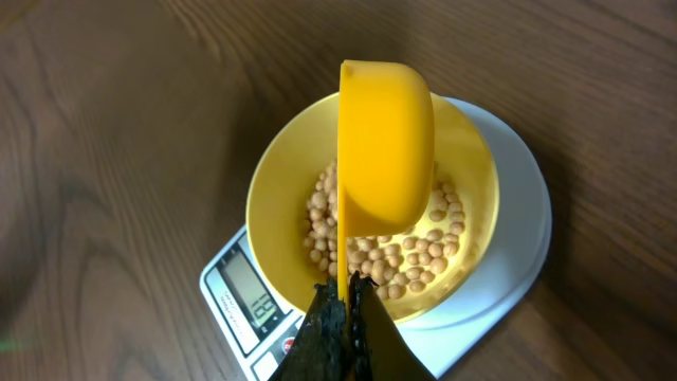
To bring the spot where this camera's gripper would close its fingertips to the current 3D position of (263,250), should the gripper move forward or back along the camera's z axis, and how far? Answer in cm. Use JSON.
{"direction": "forward", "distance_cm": 7.5}

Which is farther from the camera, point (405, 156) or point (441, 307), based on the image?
point (441, 307)

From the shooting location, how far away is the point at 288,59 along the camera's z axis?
1.108 ft

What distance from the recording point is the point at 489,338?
0.625 feet

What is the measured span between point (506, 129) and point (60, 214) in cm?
42.6

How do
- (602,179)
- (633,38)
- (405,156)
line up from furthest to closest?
(633,38)
(602,179)
(405,156)

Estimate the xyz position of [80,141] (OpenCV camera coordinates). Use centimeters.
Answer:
(-30.1, -5.6, 40.2)

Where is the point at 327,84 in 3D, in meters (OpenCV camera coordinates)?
(-0.007, -0.094, 0.308)

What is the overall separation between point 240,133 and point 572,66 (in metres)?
0.268

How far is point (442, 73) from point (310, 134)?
13.9 cm

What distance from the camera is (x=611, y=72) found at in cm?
22.7

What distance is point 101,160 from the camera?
374 millimetres

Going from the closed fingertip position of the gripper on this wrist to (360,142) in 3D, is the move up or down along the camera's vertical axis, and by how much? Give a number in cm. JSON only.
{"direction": "up", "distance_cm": 4.8}

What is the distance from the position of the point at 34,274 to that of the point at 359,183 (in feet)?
1.302

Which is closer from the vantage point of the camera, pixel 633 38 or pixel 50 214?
pixel 633 38

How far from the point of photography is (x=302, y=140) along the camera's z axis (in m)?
0.195

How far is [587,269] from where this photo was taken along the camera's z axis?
0.188 metres

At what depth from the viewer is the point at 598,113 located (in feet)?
0.720

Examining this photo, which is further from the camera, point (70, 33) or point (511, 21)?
point (70, 33)

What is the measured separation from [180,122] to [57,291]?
19.6 centimetres

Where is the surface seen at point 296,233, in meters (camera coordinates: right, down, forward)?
(-0.021, 0.025, 0.192)

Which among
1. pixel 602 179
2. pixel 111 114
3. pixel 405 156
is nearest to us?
pixel 405 156

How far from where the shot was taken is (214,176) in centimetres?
30.8

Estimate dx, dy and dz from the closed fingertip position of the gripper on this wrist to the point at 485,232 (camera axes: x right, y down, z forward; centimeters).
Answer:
(6.0, -1.8, 4.1)

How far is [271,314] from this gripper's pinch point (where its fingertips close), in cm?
13.8

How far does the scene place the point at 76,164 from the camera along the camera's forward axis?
385 millimetres

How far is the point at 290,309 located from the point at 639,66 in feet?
0.904
